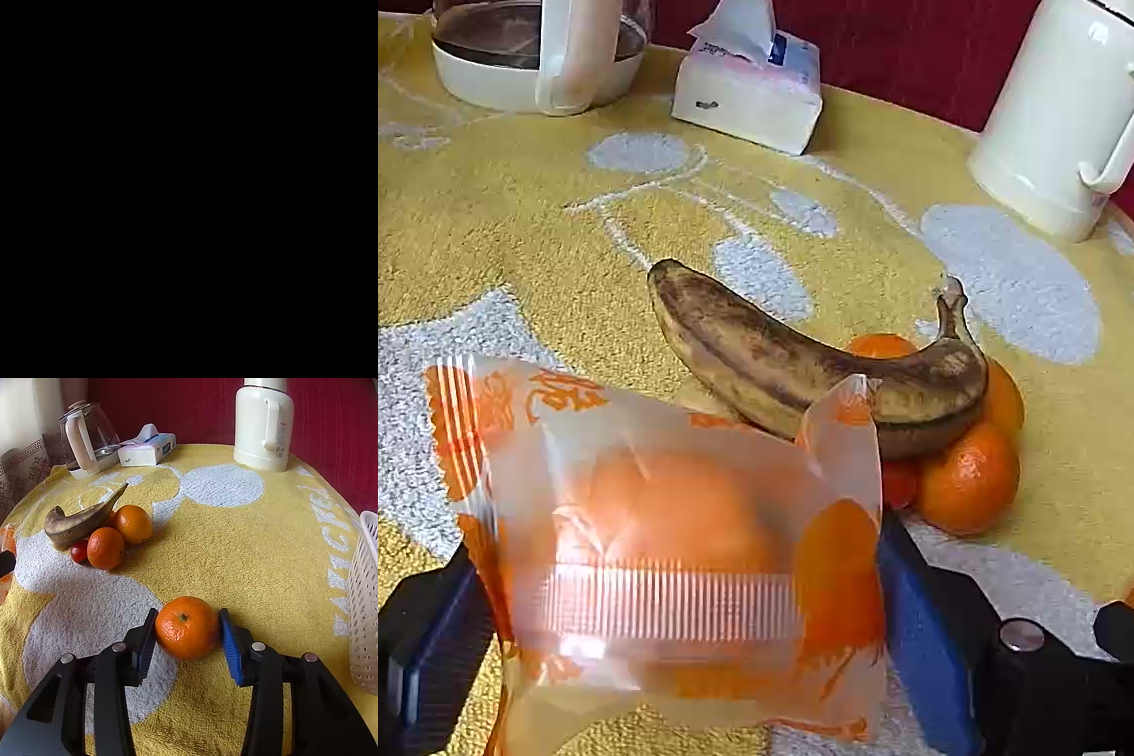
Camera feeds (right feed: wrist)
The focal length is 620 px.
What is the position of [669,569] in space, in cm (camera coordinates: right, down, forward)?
(-1.2, 2.8, 8.7)

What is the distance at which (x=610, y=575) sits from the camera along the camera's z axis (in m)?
0.086

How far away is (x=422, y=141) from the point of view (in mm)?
273

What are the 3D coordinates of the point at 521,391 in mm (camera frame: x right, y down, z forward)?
(-40, 3, 100)

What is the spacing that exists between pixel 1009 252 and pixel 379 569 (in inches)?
15.00

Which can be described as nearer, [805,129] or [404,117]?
[404,117]

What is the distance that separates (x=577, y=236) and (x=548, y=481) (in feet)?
0.623

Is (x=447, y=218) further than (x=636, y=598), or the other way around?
(x=447, y=218)

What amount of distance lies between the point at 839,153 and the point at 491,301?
0.282 meters

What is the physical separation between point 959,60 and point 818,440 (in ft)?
3.043

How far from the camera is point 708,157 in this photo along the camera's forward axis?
34.3cm

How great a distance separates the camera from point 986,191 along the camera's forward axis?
451 millimetres

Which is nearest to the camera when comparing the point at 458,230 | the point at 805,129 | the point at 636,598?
the point at 636,598

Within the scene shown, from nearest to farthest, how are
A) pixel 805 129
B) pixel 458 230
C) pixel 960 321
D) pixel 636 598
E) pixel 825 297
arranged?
pixel 636 598, pixel 960 321, pixel 458 230, pixel 825 297, pixel 805 129

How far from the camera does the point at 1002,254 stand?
0.369m

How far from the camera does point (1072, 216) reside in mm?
432

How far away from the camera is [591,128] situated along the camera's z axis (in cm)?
33.7

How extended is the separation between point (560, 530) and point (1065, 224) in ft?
1.533

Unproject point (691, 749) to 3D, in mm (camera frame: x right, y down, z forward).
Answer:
(-14, 94, 134)

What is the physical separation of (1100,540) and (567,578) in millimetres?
228

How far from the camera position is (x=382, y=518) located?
14.9cm

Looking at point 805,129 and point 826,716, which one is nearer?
point 826,716

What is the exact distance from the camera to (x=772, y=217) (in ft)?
0.995
